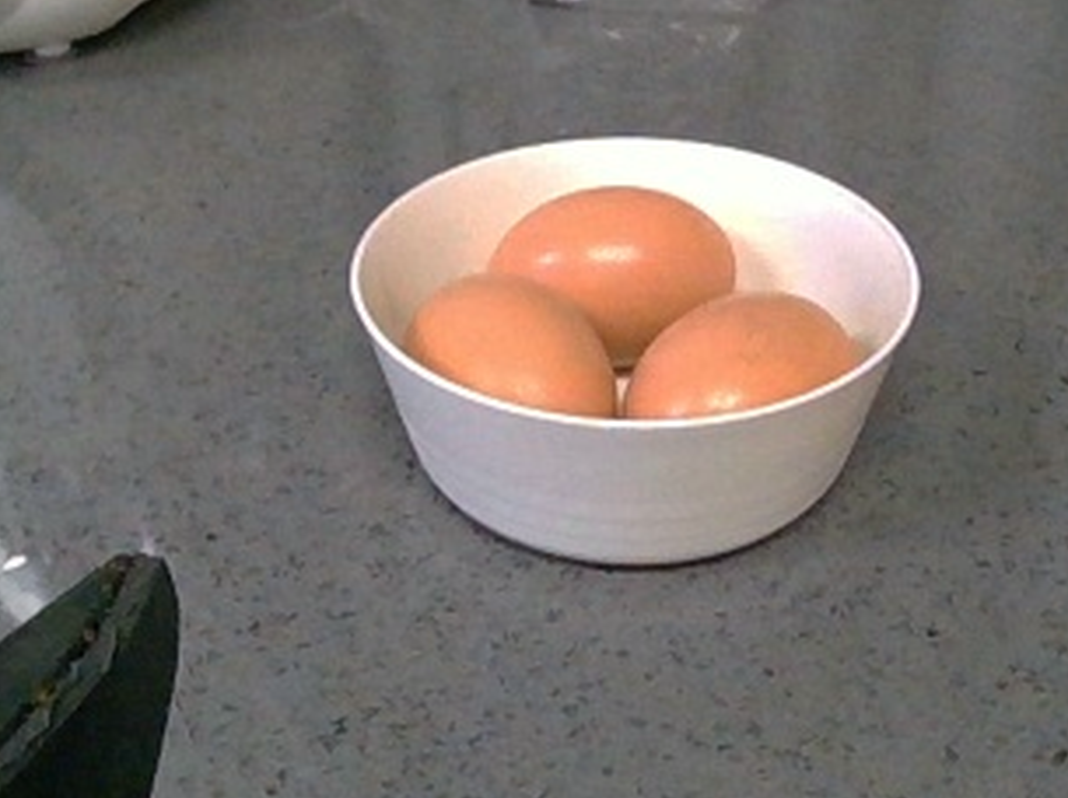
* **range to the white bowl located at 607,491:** 26.0 centimetres
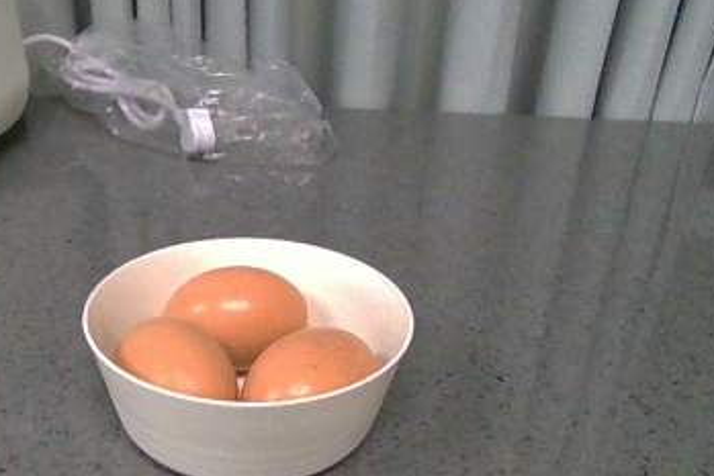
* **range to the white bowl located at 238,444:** 26.2 centimetres
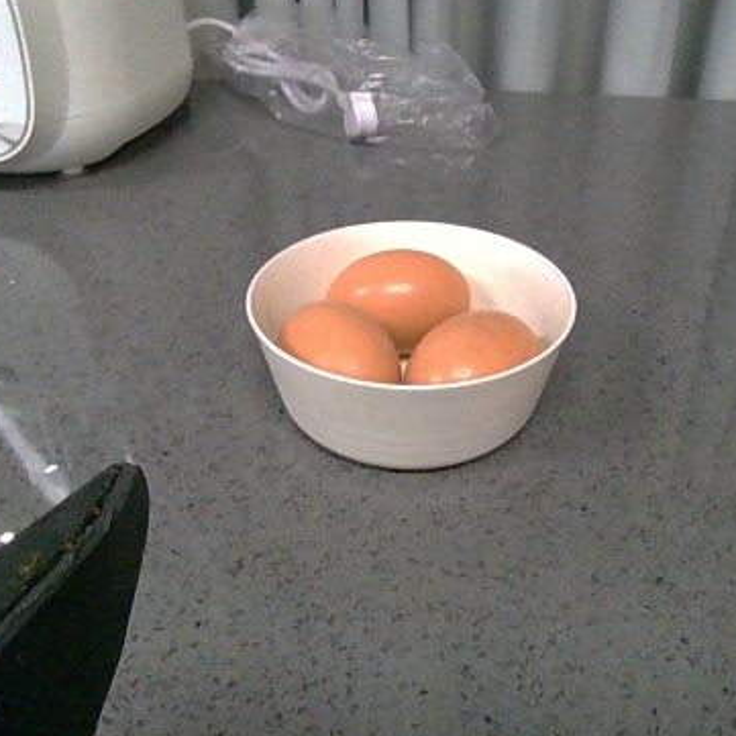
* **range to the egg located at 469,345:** 27.1 centimetres
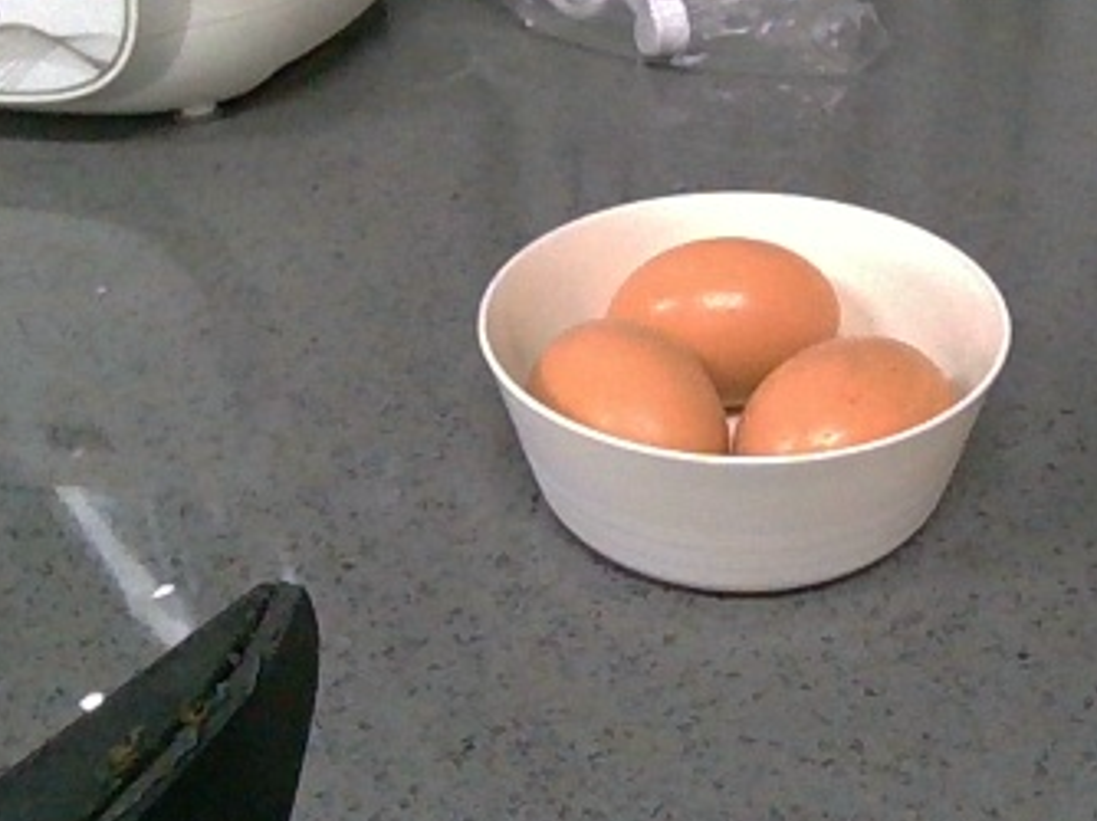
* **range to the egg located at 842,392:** 27.0 centimetres
